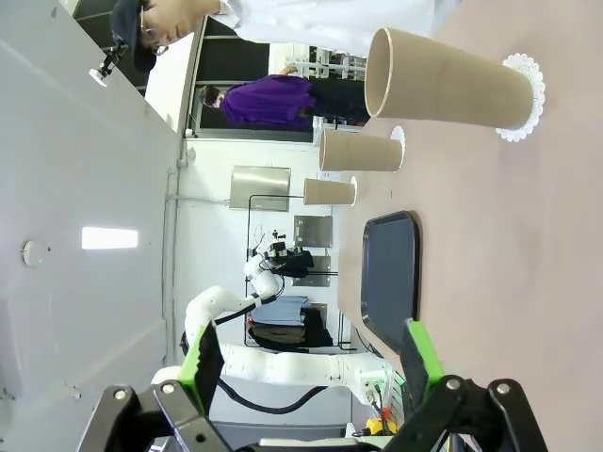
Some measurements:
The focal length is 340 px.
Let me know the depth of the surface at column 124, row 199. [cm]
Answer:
294 cm
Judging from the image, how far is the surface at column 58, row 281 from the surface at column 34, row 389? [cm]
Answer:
78 cm
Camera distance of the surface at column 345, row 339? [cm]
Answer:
430 cm
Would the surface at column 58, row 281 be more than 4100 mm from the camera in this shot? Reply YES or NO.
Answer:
NO
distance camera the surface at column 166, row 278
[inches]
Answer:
162 in
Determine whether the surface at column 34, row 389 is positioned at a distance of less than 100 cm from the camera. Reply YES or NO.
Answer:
NO
